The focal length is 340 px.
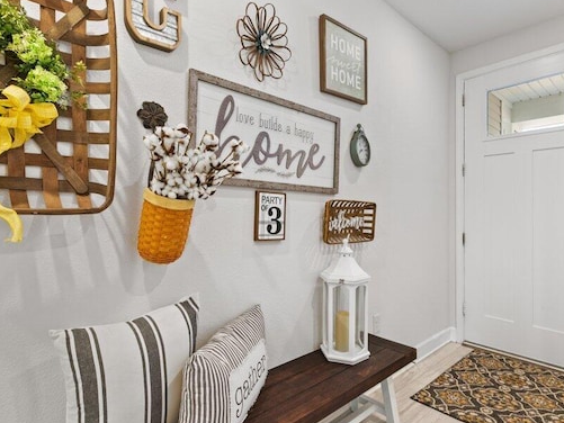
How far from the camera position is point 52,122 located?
39.6 inches

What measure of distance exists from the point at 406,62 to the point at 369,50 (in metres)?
0.51

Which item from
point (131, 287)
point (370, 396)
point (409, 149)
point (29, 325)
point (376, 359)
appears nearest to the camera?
point (29, 325)

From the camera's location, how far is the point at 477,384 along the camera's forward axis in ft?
7.53

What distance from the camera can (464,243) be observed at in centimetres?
304

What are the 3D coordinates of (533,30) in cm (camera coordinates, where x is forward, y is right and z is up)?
(269, 198, 142)

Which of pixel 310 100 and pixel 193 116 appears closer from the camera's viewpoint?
pixel 193 116

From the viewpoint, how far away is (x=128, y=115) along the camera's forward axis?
3.97ft

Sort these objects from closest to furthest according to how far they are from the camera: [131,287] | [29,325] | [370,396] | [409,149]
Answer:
[29,325] < [131,287] < [370,396] < [409,149]

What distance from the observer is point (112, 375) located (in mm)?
944

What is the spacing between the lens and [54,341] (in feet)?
3.02

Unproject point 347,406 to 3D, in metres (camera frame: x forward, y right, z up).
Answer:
(1.96, 0.38, -1.14)

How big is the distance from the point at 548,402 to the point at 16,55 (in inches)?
121

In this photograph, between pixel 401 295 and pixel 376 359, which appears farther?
pixel 401 295

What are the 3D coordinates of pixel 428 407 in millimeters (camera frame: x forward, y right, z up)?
(2031, 889, -1195)

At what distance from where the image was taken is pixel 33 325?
1015 millimetres

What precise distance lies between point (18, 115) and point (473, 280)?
328 centimetres

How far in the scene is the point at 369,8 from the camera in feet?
7.36

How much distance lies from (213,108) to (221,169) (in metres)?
0.44

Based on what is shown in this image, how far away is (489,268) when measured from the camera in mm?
2889

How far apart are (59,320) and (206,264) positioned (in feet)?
1.73

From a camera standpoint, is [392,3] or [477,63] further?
[477,63]

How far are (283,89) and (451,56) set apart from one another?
2.26 meters
